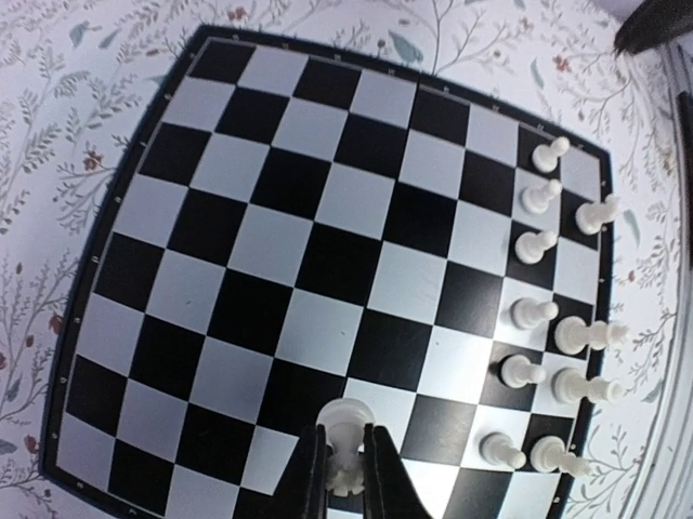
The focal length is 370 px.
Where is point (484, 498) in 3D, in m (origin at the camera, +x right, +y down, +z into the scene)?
(0.069, 0.120, 0.145)

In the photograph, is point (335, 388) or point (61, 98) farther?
point (61, 98)

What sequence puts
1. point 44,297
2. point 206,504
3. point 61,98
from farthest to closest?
point 61,98 → point 44,297 → point 206,504

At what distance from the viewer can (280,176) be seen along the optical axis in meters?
0.171

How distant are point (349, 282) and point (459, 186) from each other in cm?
7.5

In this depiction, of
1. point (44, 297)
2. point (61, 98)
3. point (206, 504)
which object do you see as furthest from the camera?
point (61, 98)

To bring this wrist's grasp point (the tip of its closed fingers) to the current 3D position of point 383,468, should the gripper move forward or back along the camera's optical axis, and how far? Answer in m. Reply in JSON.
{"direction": "back", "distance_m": 0.026}

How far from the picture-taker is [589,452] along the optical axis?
17.0 cm

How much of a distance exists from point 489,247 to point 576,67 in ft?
0.662

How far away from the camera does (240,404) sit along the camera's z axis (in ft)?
0.481

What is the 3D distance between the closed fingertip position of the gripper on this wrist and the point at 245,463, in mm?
76

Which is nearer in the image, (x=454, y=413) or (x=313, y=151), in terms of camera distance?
(x=454, y=413)

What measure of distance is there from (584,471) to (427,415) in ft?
0.260

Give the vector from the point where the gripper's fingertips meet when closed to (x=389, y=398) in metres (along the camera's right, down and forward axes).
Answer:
(0.020, 0.011, 0.059)

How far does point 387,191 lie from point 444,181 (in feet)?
0.101

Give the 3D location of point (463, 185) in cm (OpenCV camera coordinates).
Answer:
(6.1, -3.5, 17.9)

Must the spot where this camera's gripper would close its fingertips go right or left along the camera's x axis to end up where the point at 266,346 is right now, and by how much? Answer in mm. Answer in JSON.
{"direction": "left", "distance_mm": 33}

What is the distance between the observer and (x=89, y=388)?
0.140m

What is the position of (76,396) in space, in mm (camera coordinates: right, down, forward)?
(-129, 69, 138)

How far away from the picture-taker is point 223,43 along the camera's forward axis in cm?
18.7

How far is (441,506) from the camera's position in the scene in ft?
0.469

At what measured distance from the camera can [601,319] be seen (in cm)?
17.1

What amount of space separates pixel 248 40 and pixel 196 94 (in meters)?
0.048

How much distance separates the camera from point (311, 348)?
15.5 cm

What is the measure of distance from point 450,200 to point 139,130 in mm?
168

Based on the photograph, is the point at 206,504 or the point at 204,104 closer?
the point at 206,504

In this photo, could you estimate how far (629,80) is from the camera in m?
0.244
